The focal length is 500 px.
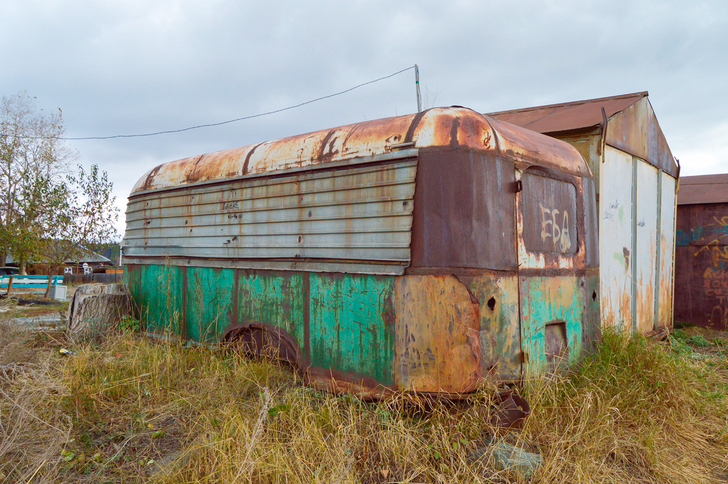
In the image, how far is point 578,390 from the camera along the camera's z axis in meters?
3.68

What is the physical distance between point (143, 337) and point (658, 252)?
7.03 metres

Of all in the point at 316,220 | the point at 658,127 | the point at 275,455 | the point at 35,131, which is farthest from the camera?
the point at 35,131

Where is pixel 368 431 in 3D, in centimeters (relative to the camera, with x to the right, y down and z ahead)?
(3, 119, 317)

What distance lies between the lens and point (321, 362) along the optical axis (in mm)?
3955

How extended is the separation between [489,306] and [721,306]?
7.51 metres

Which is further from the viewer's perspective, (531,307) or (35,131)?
(35,131)

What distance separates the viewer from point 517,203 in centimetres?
362

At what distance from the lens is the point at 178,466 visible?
114 inches

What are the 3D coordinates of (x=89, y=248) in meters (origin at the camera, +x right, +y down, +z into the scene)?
(-8.52, 0.20, 15.70)

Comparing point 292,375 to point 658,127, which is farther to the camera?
point 658,127

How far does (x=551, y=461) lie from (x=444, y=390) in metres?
0.75

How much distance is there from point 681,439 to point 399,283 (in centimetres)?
232

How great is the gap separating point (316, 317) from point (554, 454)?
1935mm

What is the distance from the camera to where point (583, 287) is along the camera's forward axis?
428 centimetres

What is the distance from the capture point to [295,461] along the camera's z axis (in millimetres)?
2879

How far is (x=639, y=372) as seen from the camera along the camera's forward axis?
13.8 ft

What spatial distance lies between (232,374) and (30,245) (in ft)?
39.1

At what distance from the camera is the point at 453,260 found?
11.0ft

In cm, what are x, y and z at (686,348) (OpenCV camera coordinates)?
(385, 128, 604)

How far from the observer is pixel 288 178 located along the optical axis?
14.1ft

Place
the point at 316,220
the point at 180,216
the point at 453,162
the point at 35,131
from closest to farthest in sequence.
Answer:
the point at 453,162, the point at 316,220, the point at 180,216, the point at 35,131

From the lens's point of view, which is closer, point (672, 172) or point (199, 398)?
point (199, 398)
